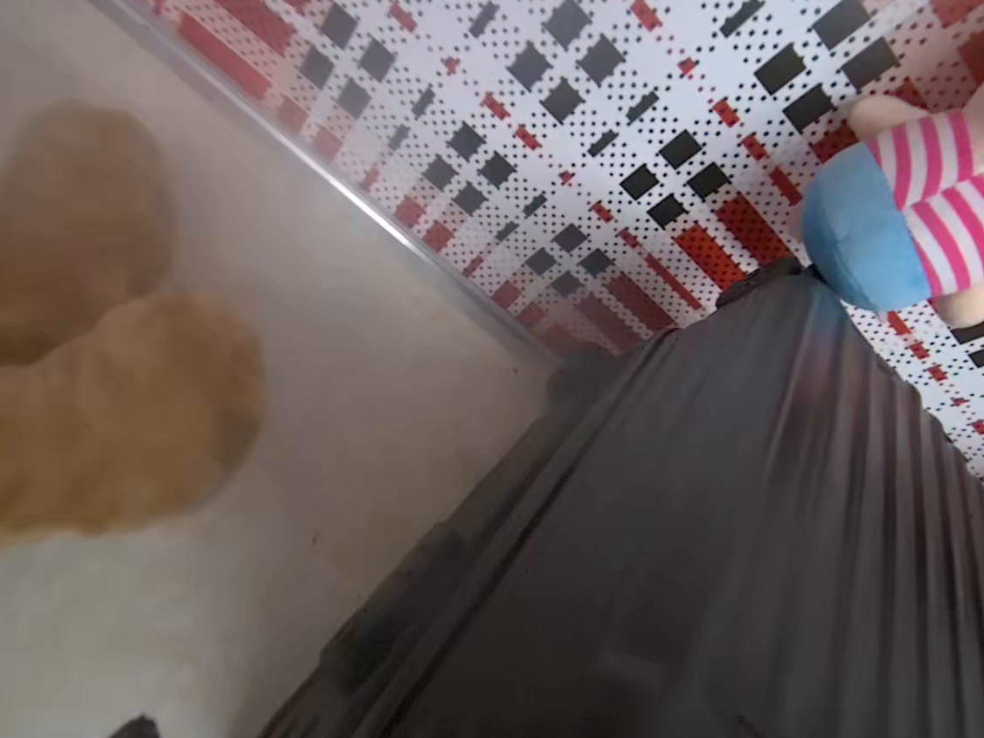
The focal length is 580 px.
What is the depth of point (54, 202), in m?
0.205
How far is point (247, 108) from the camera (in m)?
0.416
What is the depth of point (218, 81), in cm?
41.1
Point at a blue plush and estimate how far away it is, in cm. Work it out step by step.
Position in the image: (857, 238)
Endpoints: (824, 165), (888, 310)
Span in the image = sqrt((888 - 824)**2 + (310 - 165)**2) = 158 px
True span ~ 8.1 cm
Depth = focal length * true span / span in the image = 580 * 8.1 / 158 = 29.7 cm
